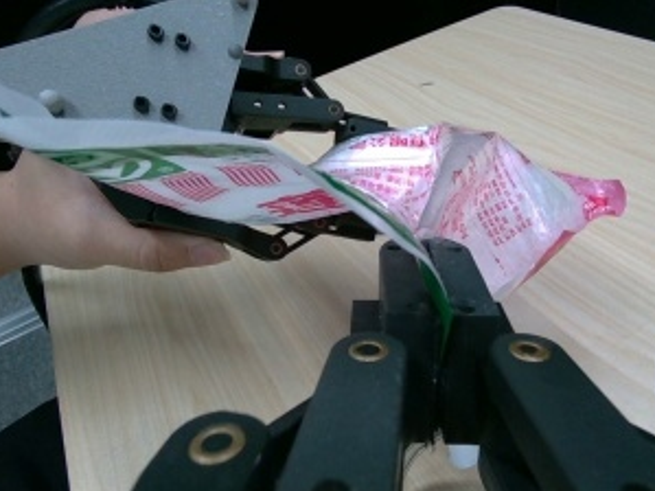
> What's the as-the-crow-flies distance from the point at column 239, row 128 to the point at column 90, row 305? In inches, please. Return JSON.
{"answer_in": 8.0}
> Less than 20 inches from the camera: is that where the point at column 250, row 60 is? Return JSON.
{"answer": true}
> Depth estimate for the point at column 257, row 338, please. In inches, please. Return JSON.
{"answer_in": 11.4}
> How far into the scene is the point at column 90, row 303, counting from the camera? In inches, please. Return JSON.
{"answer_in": 13.6}
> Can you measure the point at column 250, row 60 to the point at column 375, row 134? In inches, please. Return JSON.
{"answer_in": 2.4}
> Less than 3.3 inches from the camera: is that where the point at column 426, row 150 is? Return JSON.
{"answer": false}
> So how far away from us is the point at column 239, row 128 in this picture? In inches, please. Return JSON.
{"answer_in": 8.2}
